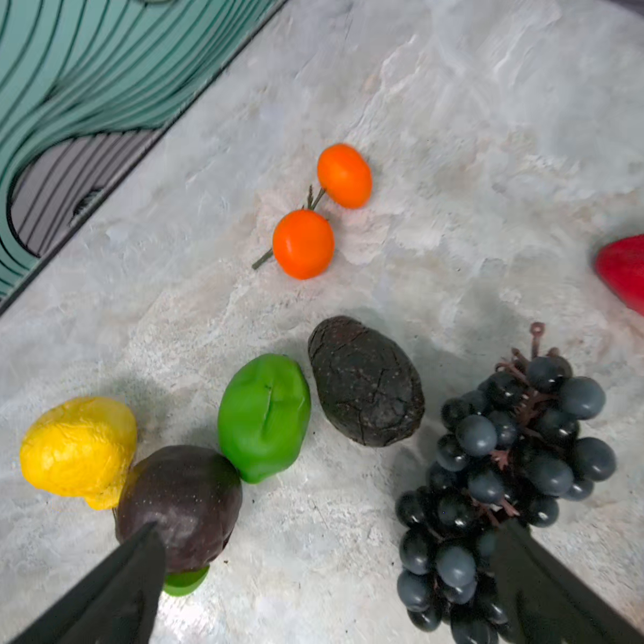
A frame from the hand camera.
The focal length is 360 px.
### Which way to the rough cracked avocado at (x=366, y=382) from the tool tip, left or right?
right

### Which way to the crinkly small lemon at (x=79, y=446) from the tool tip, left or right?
left

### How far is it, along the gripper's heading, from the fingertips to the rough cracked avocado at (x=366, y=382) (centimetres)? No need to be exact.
9 centimeters

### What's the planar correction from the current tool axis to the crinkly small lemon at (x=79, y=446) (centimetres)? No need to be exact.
13 centimeters left, 4 centimeters down

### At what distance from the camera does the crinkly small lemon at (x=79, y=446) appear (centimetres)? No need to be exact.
18 centimeters

